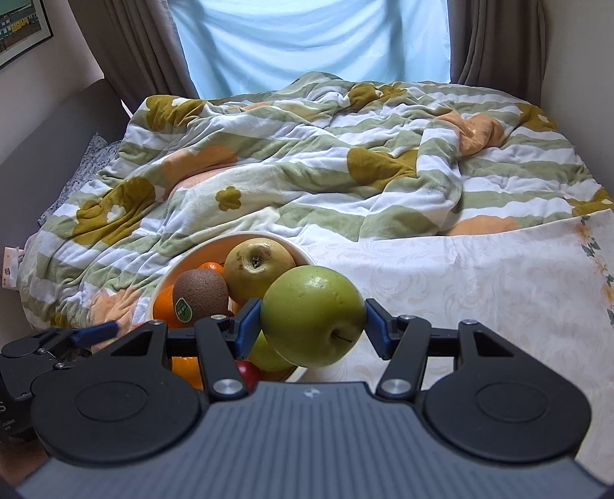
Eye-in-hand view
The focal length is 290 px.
Query: To turn away from the bowl @ (214, 250), should the wrist camera pan left or right?
Result: Right.
Query: From the camera's view, is the claim 'the green apple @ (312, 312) is not right of the kiwi' mistaken?
Result: Yes.
Query: In Hebrew reading order, which of the kiwi or the green apple would be read first?
Result: The green apple.
Query: With a depth crop keeping only points closer than some threshold, which of the kiwi or the green apple could be kept while the other is removed?
Result: The green apple.
